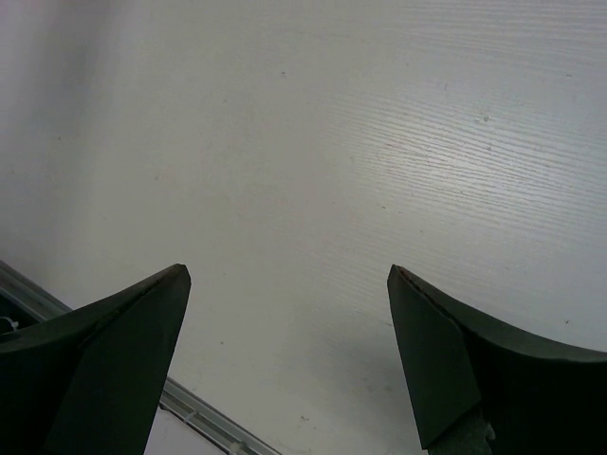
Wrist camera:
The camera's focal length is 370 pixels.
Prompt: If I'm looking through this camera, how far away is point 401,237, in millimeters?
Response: 302 mm

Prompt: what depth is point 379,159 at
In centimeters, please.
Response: 31.2 cm

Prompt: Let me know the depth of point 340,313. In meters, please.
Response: 0.323 m

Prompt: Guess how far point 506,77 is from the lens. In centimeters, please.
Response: 27.3 cm

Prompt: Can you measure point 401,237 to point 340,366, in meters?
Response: 0.123 m

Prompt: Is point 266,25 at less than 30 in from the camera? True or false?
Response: true

